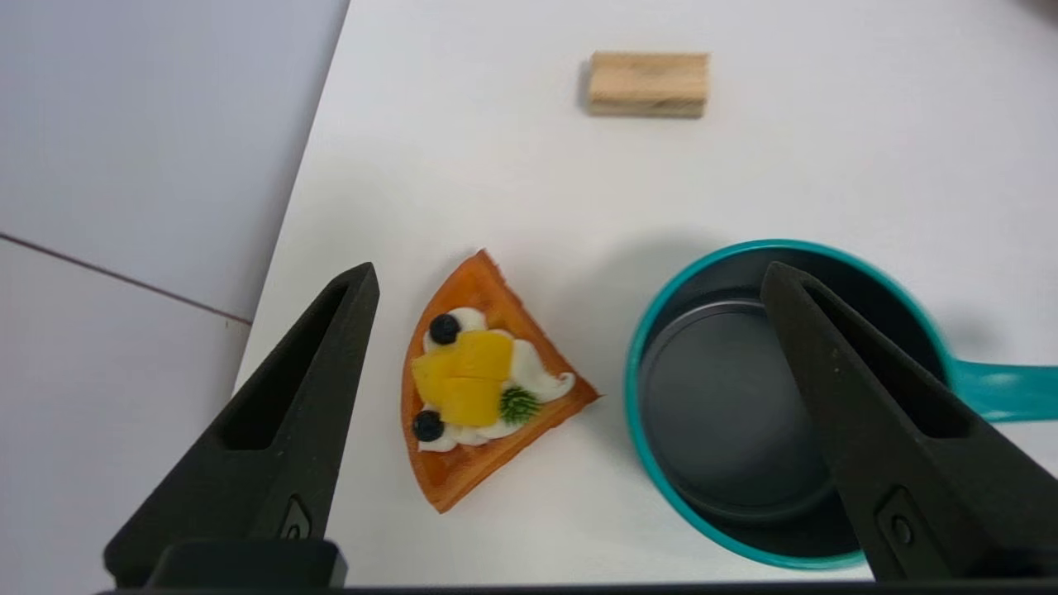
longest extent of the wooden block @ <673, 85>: 59mm
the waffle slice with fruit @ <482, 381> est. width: 70mm
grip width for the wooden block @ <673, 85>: 31mm
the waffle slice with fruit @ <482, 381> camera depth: 208mm
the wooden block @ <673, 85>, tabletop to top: 16mm
